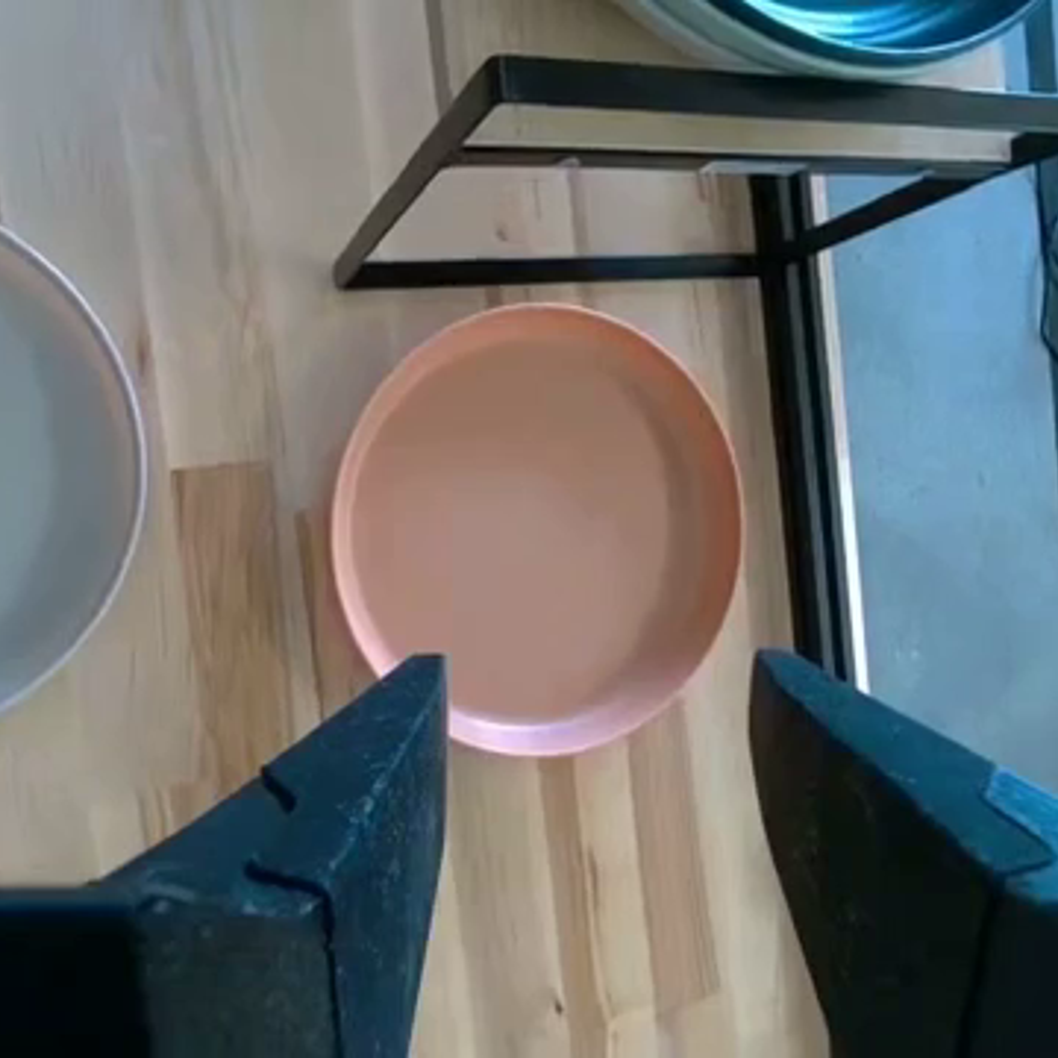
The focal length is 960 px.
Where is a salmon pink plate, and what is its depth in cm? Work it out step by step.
Pixel: (536, 515)
Endpoints: (537, 307), (537, 753)
Apparent size = 753 - 307 = 446 px
Physical size ≈ 18.8 cm
Distance = focal length × physical size / apparent size = 960 × 18.8 / 446 = 40.5 cm
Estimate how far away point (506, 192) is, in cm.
40.6
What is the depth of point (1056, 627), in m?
1.784
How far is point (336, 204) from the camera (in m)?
0.377
